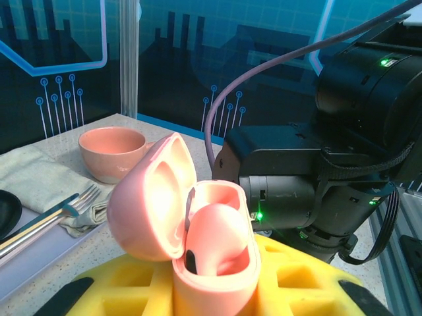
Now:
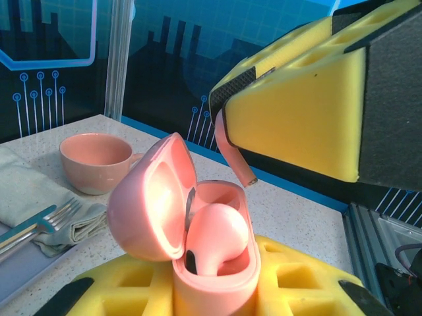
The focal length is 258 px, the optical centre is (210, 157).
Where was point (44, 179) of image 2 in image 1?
[67, 171]
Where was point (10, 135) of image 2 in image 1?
[37, 136]
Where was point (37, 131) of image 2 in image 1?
[60, 132]
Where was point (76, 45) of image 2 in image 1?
[89, 49]
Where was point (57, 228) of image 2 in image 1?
[80, 212]
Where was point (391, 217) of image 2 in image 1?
[418, 192]
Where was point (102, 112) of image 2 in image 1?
[119, 111]
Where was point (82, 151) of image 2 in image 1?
[99, 144]
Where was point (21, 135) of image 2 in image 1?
[46, 136]
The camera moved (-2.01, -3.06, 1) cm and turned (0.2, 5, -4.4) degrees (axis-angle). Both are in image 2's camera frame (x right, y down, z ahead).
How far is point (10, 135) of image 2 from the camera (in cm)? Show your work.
Match in image 1: (37, 136)
Lens distortion: small
Without the rotation = (37, 136) rotated by (-0.2, -5, 4.4) degrees = (5, 121)
Disparity in y = 121 − 135 = -14 px
Pixels from centre = 121 − 157 = -36 px
Depth = (focal length × move down − pixels from centre × move ahead) ÷ disparity = (258 × (-3.06) − (-36) × 1) ÷ (-14) = (-789.48 − (-36)) ÷ (-14) = -753.48 ÷ (-14) = 53.8 cm
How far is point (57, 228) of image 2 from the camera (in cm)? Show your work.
Match in image 1: (80, 212)
Lens distortion: small
Without the rotation = (80, 212) rotated by (-0.2, -5, 4.4) degrees = (46, 204)
Disparity in y = 204 − 228 = -24 px
Pixels from centre = 204 − 157 = 47 px
Depth = (focal length × move down − pixels from centre × move ahead) ÷ disparity = (258 × (-3.06) − 47 × 1) ÷ (-24) = (-789.48 − 47) ÷ (-24) = -836.48 ÷ (-24) = 34.9 cm
